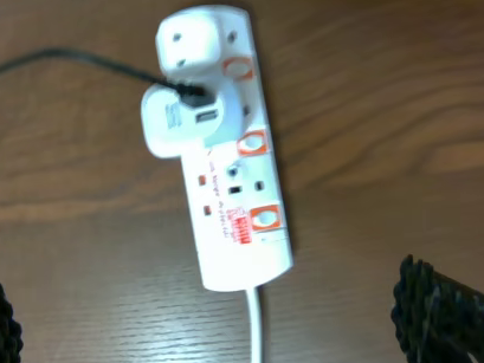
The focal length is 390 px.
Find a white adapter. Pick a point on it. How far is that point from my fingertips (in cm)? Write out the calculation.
Where the fingertips would meet: at (190, 314), depth: about 9.5 cm
White adapter: at (214, 134), depth: about 24.5 cm
Ahead = object depth - fingertip depth = 24.5 - 9.5 = 15.0 cm
Right of the fingertips: about 1.5 cm
Down from the fingertips: about -6.0 cm
Total distance = sqrt(ahead^2 + right^2 + down^2) = sqrt(15.0^2 + 1.5^2 + (-6.0)^2) = 16.2 cm
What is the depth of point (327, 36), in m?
0.285
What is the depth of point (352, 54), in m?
0.281
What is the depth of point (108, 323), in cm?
32.4
